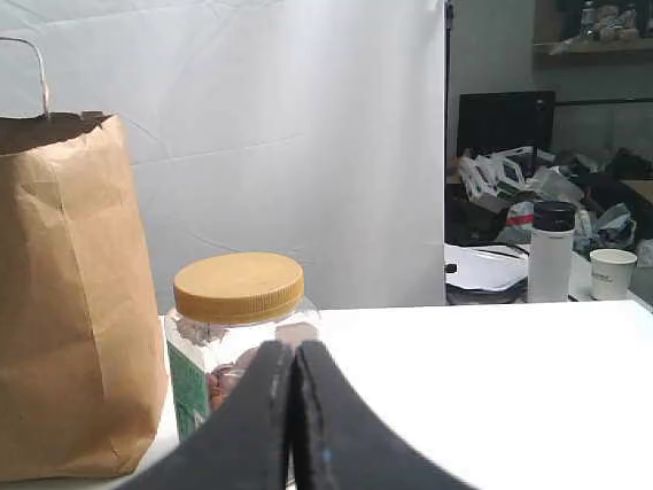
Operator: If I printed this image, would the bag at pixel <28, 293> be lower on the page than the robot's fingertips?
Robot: No.
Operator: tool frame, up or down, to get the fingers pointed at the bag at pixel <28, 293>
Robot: Down.
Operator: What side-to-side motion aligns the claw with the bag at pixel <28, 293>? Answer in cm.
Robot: Left by 16.8 centimetres.
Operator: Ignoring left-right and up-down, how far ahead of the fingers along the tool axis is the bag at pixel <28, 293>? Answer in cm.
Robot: 24.4 centimetres.
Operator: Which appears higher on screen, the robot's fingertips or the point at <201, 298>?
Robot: The point at <201, 298>.
